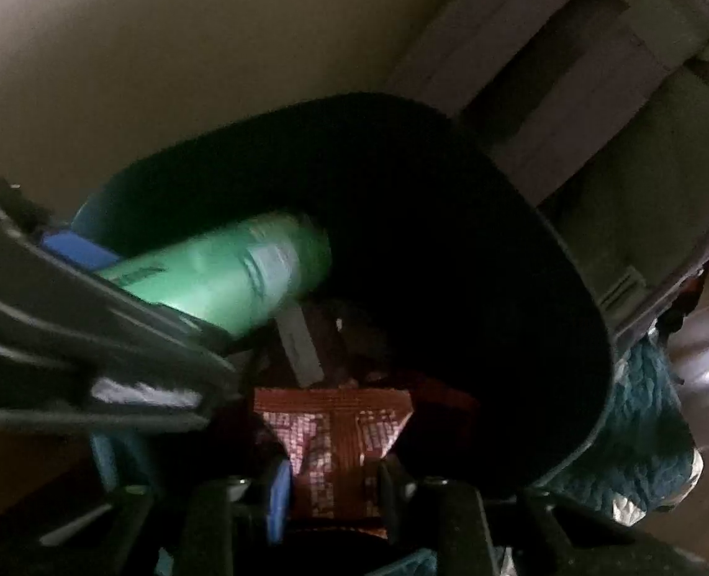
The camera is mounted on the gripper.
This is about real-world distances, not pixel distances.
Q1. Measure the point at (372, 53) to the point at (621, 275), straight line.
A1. 0.307 m

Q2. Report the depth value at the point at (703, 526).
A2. 0.748 m

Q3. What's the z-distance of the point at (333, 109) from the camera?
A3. 0.249 m

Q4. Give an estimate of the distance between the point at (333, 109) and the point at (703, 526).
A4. 1.154 m

